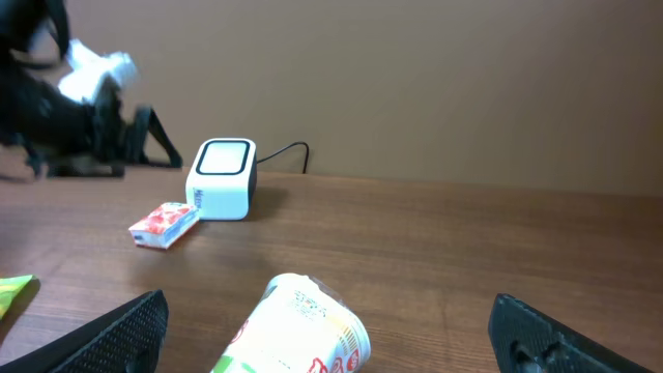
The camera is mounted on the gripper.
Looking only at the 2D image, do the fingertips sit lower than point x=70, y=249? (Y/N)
Y
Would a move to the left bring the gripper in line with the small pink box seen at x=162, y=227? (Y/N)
Y
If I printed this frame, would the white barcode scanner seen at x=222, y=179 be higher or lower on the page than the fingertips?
higher
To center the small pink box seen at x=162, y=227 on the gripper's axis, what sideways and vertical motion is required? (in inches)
left by 8.4 inches, down by 6.1 inches
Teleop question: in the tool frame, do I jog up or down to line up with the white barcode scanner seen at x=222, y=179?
down
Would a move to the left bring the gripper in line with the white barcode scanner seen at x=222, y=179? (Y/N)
Y
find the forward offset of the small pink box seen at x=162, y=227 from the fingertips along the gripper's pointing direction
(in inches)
11.5 inches
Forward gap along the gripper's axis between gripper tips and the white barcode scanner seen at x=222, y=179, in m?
0.367 meters
